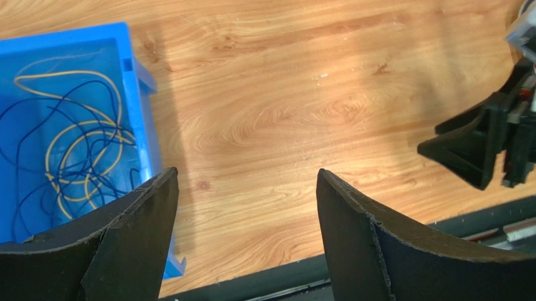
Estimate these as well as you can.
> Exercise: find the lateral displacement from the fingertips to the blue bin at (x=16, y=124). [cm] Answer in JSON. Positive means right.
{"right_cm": -23.5}
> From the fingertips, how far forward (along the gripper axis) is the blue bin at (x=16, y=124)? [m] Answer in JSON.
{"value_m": 0.135}
